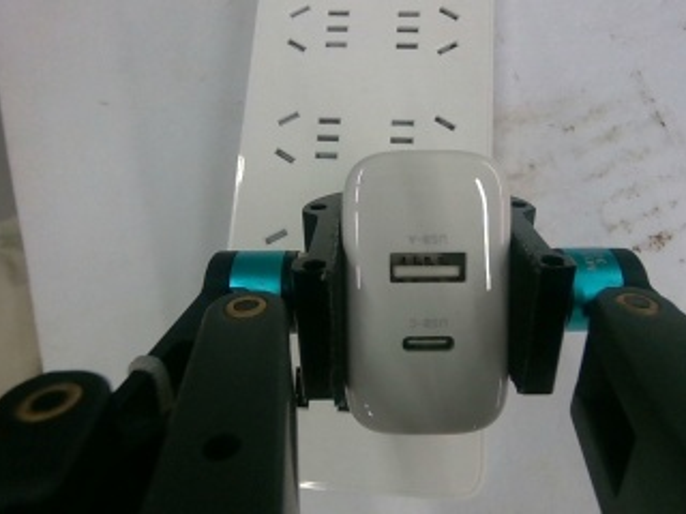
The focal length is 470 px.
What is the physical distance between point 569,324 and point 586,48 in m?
0.15

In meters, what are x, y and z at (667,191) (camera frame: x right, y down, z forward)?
(0.125, -0.025, 0.170)

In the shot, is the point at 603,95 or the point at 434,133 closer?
the point at 434,133

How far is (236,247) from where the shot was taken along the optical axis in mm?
157

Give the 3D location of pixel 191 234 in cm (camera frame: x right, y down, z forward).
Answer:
(-6.0, -0.9, 19.1)

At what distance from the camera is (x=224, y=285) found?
91 millimetres

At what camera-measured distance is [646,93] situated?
17.8 centimetres

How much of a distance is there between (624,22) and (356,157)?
0.13 meters

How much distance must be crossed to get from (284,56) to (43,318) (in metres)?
0.14

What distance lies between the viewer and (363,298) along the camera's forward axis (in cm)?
9.4

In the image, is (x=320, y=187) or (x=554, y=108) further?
(x=554, y=108)

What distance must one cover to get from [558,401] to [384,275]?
0.11m

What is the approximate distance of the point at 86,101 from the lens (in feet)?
0.68

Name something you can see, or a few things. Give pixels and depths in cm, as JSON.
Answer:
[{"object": "white USB charger", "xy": [423, 294], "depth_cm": 9.2}]

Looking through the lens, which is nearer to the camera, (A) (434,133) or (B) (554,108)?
(A) (434,133)

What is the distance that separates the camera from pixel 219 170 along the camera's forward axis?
0.639ft

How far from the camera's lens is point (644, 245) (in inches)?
6.60

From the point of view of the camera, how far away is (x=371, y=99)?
16.0 centimetres
